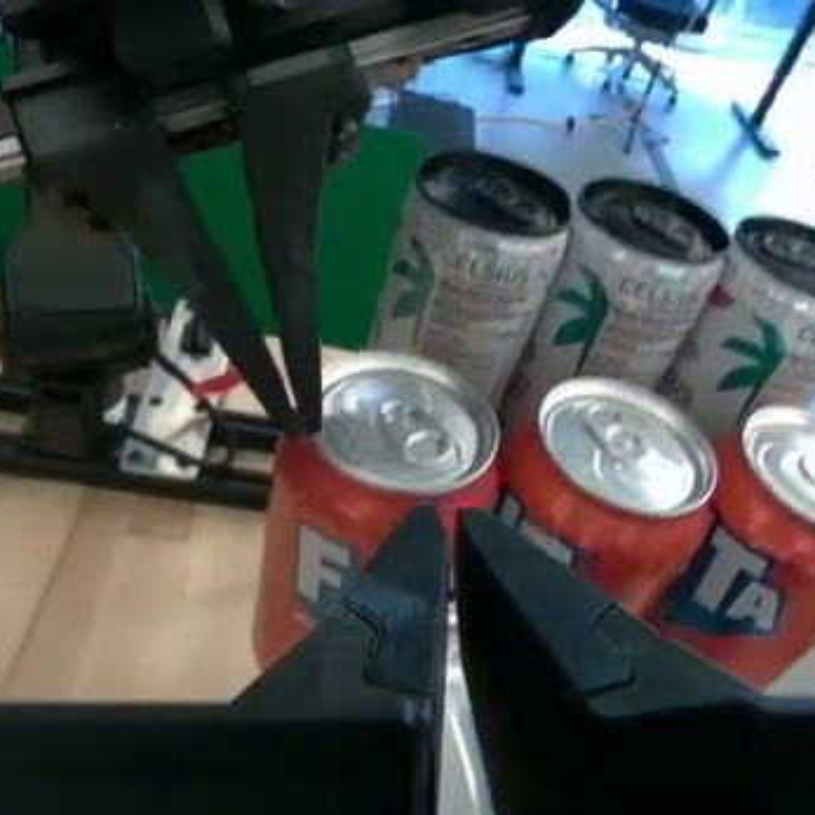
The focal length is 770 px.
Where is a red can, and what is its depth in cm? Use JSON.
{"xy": [609, 461], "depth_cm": 21.7}
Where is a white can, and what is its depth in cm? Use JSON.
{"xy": [644, 259], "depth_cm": 24.3}
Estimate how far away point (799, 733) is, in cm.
3.4
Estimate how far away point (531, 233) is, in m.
0.238
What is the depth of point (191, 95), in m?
0.168
